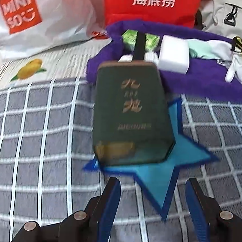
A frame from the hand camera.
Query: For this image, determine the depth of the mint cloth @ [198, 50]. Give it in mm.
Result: approx. 329 mm
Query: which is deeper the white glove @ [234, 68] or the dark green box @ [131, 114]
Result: the white glove
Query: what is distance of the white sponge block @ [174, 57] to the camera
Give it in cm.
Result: approx. 27.0 cm
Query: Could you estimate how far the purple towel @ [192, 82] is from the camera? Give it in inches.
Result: approx. 9.7 in
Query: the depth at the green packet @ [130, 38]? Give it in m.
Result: approx. 0.321 m
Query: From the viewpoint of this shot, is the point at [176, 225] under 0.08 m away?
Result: no
